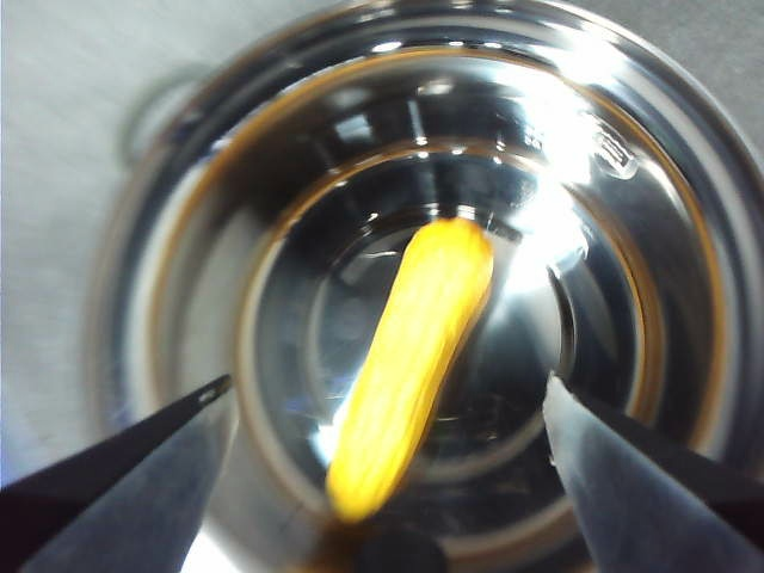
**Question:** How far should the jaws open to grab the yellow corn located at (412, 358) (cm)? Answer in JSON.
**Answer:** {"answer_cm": 3.5}

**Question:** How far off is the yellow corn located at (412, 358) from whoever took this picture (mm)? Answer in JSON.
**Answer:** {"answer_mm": 217}

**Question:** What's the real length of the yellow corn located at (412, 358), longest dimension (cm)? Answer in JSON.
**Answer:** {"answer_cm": 13.6}

